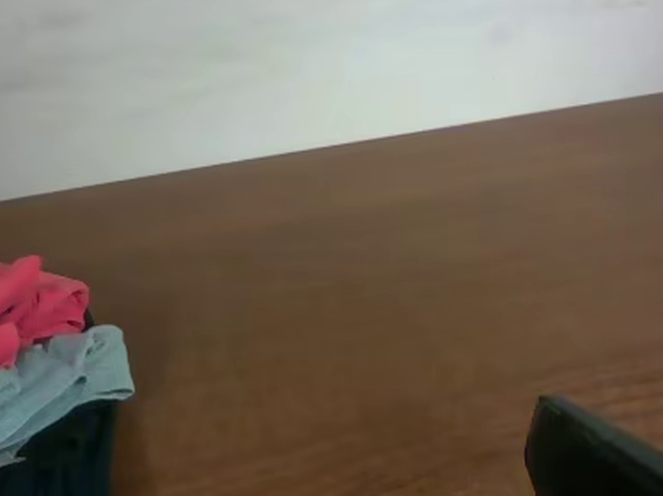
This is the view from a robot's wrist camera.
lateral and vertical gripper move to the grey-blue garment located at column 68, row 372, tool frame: 9.4 cm left, then 12.3 cm down
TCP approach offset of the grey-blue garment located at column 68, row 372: 15.7 cm
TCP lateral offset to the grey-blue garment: 9.4 cm left
